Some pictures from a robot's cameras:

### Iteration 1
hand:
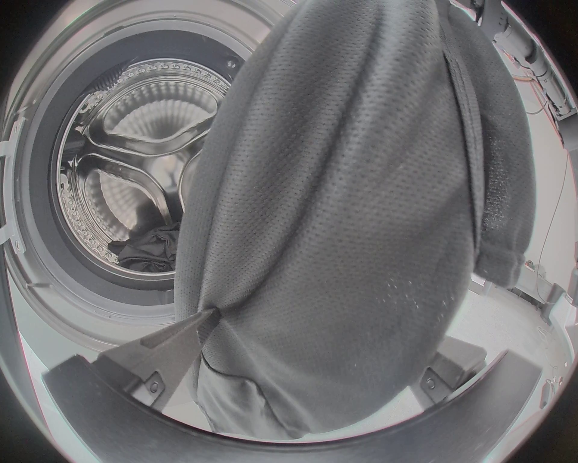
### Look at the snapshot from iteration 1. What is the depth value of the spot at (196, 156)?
Maybe 33.0 cm.

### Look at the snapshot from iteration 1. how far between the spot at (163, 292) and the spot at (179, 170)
Around 28.7 cm.


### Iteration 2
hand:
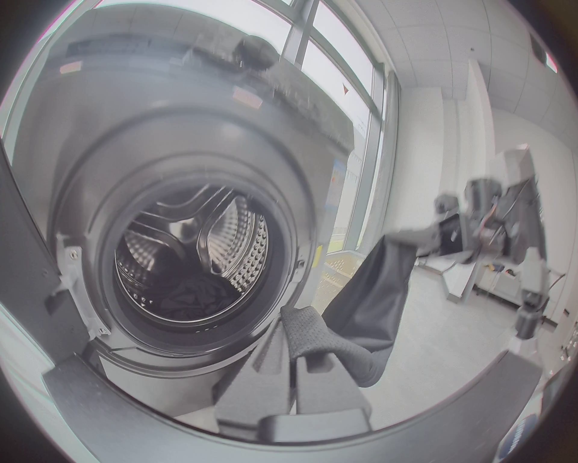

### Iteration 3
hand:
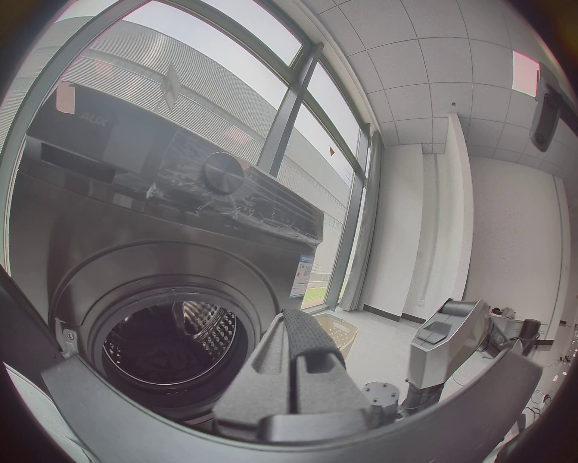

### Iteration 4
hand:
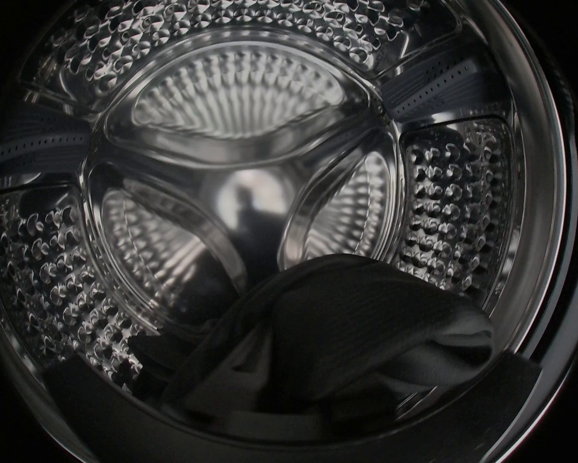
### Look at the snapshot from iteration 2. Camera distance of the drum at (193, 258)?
Depth: 43.2 cm.

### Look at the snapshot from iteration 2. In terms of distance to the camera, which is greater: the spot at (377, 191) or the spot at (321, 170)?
The spot at (377, 191) lies farther out.

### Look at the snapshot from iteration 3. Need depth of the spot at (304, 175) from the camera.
Estimated at 130.7 cm.

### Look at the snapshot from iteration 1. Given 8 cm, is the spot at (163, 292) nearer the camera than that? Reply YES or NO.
NO

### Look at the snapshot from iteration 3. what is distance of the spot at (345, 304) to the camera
It's about 196.6 cm away.

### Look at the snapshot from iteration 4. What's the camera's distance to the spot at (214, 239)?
Roughly 16.5 cm.

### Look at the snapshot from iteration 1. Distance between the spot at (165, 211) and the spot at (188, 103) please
That's roughly 27.6 cm.

